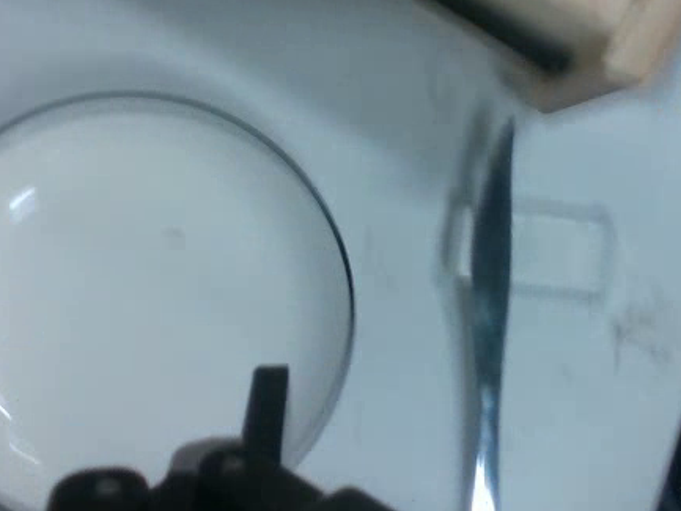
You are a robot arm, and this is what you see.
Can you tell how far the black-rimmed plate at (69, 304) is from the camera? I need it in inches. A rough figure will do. The camera sees the black-rimmed plate at (69, 304) at a depth of 16 in.
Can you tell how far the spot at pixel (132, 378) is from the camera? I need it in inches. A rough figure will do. The camera sees the spot at pixel (132, 378) at a depth of 16 in.
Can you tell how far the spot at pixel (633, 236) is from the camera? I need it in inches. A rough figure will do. The camera sees the spot at pixel (633, 236) at a depth of 17 in.
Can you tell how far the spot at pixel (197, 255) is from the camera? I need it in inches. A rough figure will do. The camera sees the spot at pixel (197, 255) at a depth of 16 in.
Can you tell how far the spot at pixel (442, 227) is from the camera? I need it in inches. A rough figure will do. The camera sees the spot at pixel (442, 227) at a depth of 16 in.
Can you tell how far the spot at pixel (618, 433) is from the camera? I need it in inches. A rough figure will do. The camera sees the spot at pixel (618, 433) at a depth of 17 in.
